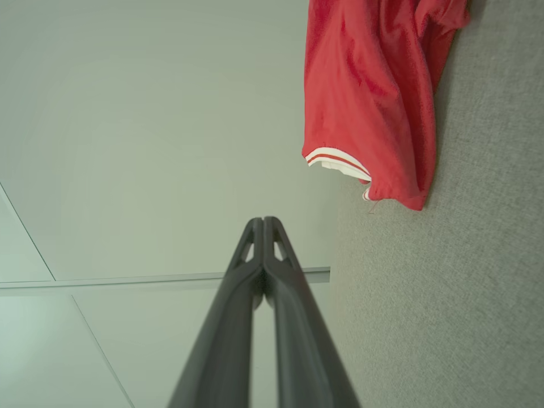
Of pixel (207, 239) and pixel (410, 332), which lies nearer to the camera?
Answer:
pixel (410, 332)
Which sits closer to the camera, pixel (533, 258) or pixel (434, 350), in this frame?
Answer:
pixel (533, 258)
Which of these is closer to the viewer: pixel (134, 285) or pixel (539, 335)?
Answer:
pixel (539, 335)
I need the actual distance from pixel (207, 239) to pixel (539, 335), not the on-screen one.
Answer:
74.3 cm
